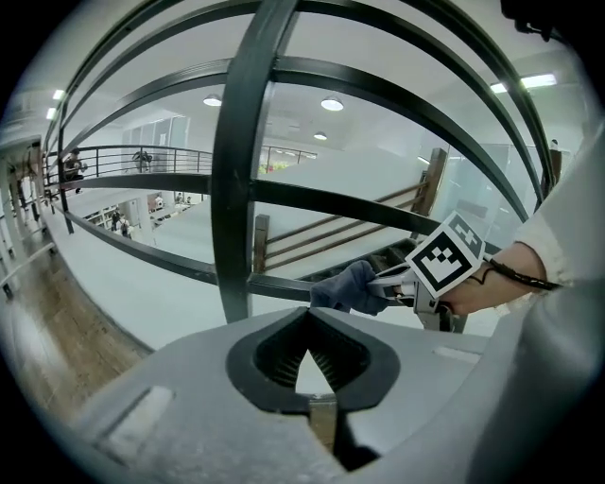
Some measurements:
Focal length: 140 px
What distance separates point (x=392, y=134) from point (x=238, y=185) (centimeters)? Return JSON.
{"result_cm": 380.6}

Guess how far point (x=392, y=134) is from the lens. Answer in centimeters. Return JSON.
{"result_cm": 249.9}

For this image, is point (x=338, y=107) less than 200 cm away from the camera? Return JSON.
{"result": false}

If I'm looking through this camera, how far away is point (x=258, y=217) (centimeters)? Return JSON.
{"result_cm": 161.0}

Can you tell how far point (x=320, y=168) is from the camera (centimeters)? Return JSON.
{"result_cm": 149.2}

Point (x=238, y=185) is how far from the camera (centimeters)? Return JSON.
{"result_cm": 17.7}

